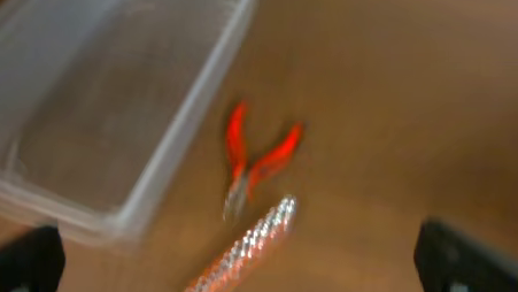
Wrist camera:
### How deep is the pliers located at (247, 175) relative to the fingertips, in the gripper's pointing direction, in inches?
8.4

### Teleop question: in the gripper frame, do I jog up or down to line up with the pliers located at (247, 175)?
down

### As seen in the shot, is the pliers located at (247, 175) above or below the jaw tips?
above

